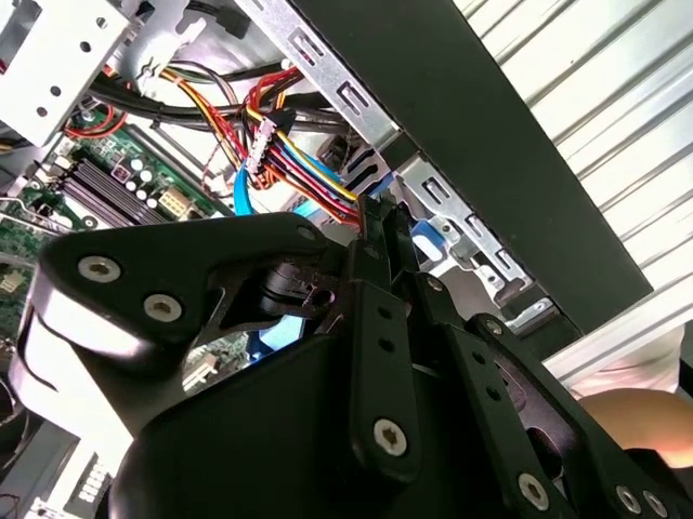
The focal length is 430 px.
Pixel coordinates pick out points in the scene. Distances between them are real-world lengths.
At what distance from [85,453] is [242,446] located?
41.2cm

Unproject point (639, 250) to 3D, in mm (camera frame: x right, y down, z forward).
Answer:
(264, -6, 380)

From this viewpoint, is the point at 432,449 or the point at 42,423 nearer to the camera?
the point at 432,449

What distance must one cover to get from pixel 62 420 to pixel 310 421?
0.046 meters

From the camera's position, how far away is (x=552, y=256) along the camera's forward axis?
0.176m

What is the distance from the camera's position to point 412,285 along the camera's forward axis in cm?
12.6

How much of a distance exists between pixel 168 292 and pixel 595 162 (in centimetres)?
36.1

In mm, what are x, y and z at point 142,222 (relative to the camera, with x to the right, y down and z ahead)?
(-155, -27, 326)

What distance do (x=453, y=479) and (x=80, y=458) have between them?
41.6 centimetres

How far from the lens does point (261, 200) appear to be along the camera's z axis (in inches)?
13.27

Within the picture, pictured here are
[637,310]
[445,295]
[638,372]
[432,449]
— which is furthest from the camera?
[638,372]

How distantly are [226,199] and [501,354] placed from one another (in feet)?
0.876

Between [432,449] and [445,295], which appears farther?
[445,295]

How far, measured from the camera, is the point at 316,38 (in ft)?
0.446

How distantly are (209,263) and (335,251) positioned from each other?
45mm

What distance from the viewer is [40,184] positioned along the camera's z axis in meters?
0.312

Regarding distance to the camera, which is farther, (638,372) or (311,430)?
(638,372)

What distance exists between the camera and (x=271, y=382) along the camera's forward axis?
73 mm

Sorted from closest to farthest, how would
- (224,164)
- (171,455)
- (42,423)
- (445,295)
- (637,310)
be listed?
(171,455) < (445,295) < (224,164) < (42,423) < (637,310)

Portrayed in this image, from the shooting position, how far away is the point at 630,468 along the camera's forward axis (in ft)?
0.289

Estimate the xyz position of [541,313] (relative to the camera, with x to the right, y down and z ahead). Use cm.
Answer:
(9.1, 2.6, 19.7)

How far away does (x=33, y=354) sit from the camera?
0.074 meters

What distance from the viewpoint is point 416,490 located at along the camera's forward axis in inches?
2.60
